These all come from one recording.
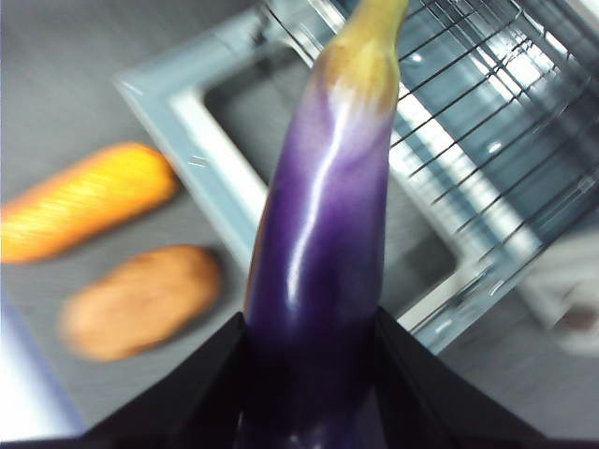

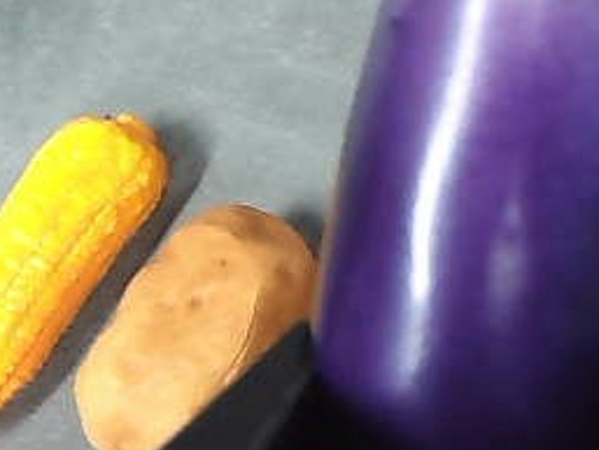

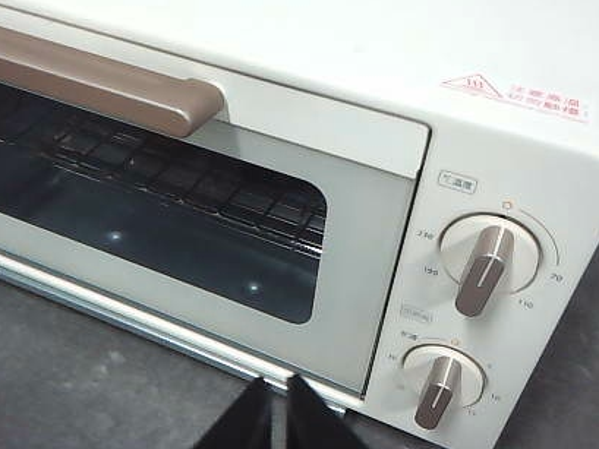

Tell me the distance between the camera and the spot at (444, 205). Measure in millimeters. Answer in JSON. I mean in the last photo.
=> {"answer_mm": 244}
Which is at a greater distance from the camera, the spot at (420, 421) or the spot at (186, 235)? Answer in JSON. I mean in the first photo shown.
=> {"answer": "spot at (186, 235)"}
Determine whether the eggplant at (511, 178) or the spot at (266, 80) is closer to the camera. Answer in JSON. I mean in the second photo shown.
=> {"answer": "eggplant at (511, 178)"}
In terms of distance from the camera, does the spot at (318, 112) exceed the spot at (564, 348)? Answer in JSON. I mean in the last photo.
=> {"answer": false}
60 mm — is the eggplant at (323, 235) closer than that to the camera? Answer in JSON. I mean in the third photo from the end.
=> {"answer": false}
